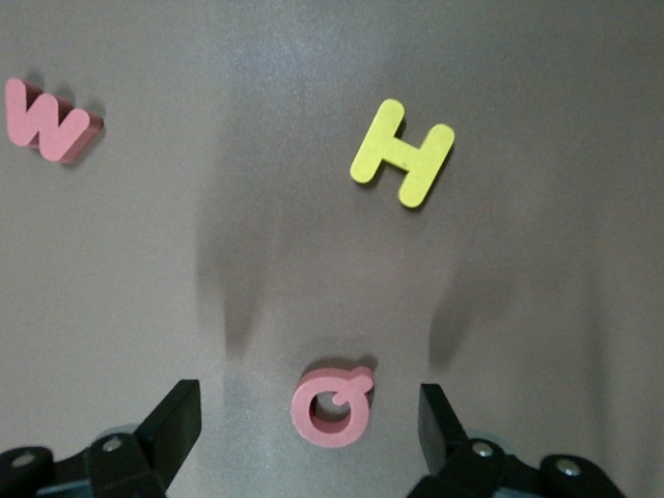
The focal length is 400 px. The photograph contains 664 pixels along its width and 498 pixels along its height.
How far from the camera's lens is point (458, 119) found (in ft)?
0.491

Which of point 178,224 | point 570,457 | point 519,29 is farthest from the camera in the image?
point 178,224

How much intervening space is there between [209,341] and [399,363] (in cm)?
8.1

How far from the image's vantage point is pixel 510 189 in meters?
0.152

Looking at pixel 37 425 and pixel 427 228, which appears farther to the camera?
pixel 37 425

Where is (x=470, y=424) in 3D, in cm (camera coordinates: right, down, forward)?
(5.6, 7.2, 16.7)

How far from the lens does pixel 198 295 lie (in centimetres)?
16.9

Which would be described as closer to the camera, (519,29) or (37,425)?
(519,29)

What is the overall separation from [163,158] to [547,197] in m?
0.151

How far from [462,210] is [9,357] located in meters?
0.207

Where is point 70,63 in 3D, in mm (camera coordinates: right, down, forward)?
(-105, -75, 159)

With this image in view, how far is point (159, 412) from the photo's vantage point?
12.5cm

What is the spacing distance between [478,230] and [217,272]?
0.106 metres

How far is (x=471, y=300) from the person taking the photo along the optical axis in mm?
159

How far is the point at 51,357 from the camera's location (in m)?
0.179

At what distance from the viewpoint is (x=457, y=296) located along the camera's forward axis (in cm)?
15.9

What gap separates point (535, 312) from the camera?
0.157m

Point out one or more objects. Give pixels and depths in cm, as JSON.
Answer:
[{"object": "pink letter", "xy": [334, 408], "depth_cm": 17.1}]
